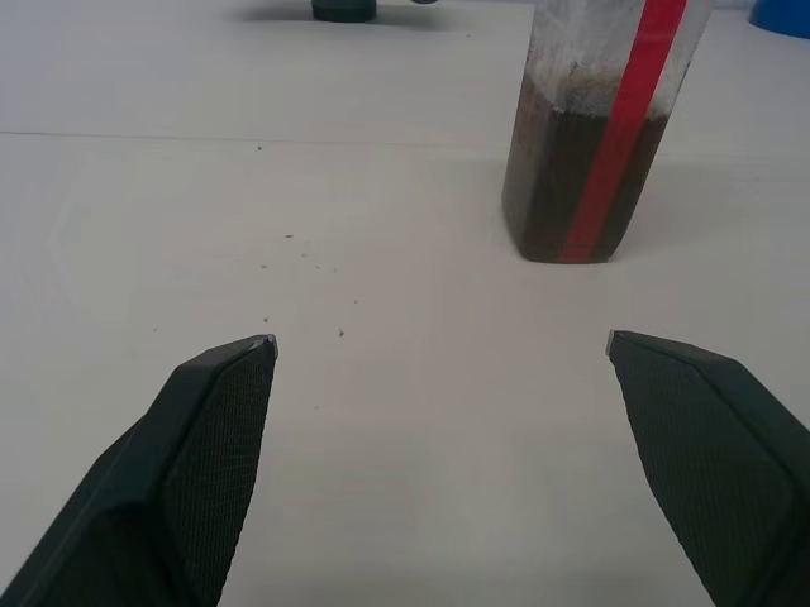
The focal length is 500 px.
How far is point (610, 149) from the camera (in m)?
0.174
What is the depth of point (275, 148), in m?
0.274
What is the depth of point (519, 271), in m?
0.201
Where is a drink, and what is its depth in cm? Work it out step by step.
Position in the image: (556, 189)
Opposite edges: (515, 113), (661, 137)
Apparent span = √((661 − 515)² + (137 − 113)²) = 148 px
Physical span ≈ 5.6 cm
Distance from the camera = focal length × physical span ÷ apparent span = 500 × 5.6 ÷ 148 = 18.9 cm
